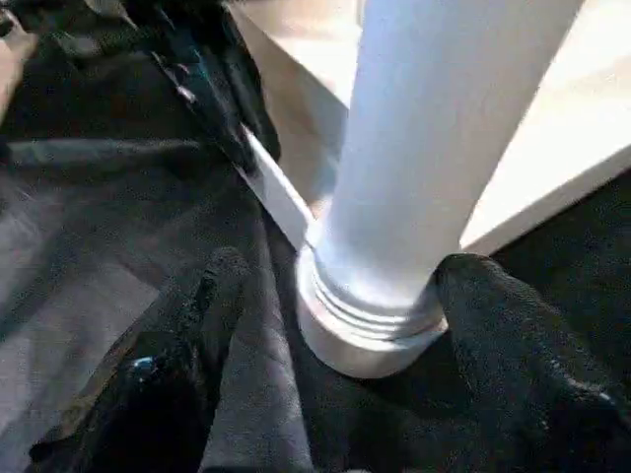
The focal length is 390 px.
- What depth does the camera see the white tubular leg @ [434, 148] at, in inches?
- Roughly 2.9 in.
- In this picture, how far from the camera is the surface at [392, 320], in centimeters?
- 10.7 cm.
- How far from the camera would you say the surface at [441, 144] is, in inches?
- Roughly 2.8 in.
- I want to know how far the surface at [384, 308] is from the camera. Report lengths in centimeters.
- Around 10.6 cm.
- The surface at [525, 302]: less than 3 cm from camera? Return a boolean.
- false
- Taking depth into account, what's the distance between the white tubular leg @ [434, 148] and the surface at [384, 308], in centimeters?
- They're about 4.9 cm apart.
